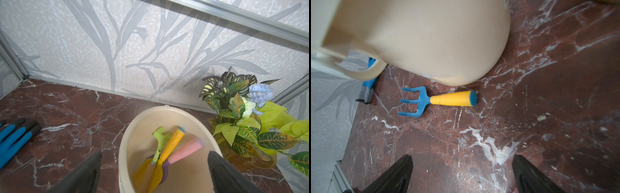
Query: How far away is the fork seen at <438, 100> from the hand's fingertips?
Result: approx 14.1 centimeters
